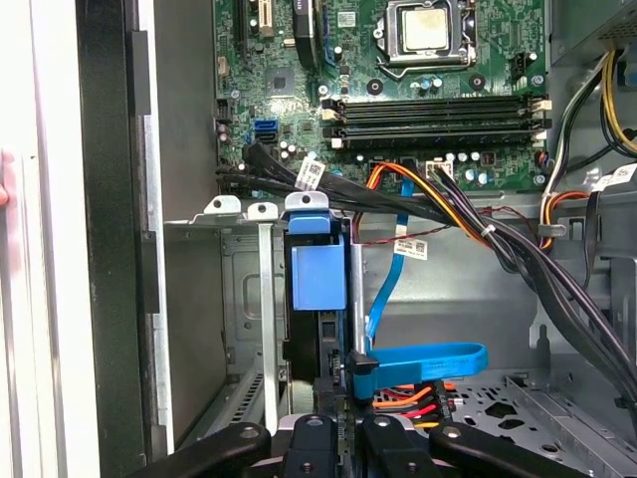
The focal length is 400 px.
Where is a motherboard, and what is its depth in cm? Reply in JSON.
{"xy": [350, 85], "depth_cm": 29.6}
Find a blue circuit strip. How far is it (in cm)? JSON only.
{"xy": [390, 283], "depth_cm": 25.3}
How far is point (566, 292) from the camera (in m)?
0.215
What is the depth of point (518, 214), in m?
0.294
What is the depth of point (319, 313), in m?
0.165
